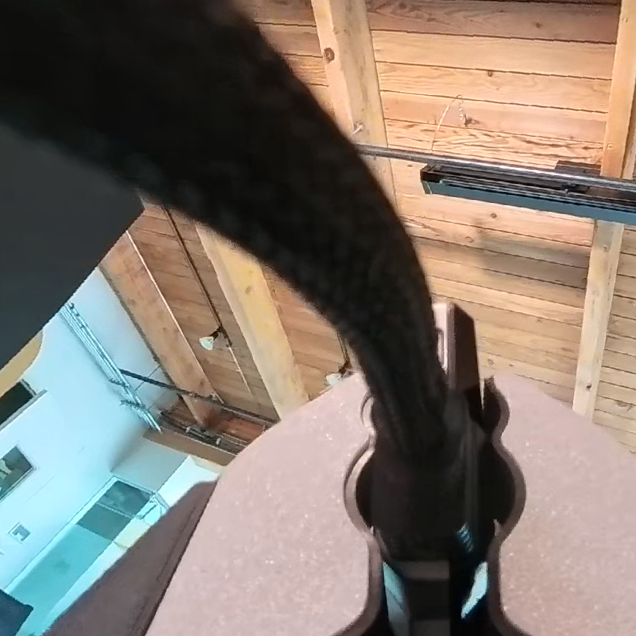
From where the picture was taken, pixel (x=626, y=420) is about 3.30m away.
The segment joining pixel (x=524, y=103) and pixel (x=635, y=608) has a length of 2.91m.
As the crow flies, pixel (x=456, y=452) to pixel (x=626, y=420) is 3.80m.
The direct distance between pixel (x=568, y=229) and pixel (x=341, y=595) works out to 3.09m.
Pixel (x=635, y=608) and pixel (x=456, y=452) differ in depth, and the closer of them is pixel (x=635, y=608).
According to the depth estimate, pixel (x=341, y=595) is 0.07m from the camera.
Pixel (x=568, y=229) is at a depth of 2.85m.
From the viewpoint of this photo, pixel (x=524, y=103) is 2.65m away.
